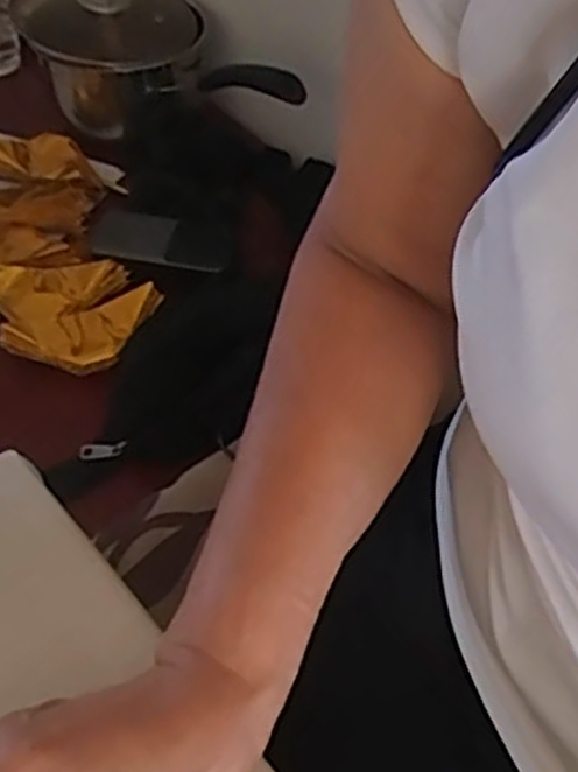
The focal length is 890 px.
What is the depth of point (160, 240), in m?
0.81
